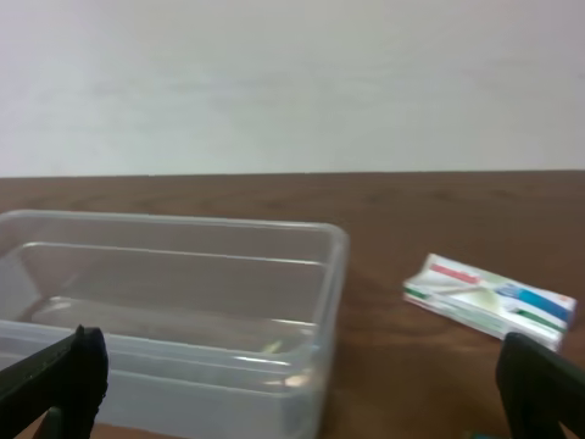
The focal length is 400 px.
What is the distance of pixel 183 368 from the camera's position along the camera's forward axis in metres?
0.214

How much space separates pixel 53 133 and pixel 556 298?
718mm

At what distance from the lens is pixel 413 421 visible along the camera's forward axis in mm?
257

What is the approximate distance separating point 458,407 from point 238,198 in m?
0.386

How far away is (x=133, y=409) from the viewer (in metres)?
0.256

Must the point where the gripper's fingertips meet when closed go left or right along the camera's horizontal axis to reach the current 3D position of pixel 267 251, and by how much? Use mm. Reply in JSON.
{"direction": "left", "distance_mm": 22}

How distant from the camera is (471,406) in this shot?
26.2 cm

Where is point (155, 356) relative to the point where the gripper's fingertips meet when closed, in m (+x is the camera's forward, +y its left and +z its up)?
(0.118, 0.075, -0.039)

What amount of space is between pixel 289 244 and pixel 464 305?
0.149 metres

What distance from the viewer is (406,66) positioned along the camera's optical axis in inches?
20.41

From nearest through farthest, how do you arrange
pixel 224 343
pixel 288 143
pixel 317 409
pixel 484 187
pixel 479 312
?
pixel 317 409, pixel 479 312, pixel 224 343, pixel 484 187, pixel 288 143

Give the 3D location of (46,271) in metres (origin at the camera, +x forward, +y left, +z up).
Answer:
(0.378, 0.233, -0.049)

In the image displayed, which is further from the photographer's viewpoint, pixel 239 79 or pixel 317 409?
pixel 239 79

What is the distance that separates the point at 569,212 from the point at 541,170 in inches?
4.85

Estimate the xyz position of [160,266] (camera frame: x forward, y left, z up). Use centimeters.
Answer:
(35.0, 11.6, -4.1)

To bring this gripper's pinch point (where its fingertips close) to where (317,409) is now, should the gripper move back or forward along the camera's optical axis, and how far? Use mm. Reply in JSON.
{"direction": "forward", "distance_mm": 153}

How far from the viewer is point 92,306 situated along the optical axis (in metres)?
0.385

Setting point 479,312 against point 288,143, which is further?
point 288,143

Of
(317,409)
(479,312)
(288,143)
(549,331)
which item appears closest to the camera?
(317,409)

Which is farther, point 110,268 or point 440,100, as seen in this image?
point 440,100

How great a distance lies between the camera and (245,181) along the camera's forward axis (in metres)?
0.609

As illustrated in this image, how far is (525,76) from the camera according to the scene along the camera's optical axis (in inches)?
19.79

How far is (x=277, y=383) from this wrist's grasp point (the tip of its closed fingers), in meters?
0.121

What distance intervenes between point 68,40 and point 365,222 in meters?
0.496

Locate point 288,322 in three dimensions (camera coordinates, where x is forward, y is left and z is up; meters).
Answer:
(0.347, 0.004, -0.090)

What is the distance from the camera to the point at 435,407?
0.263 meters

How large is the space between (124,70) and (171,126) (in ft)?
0.329
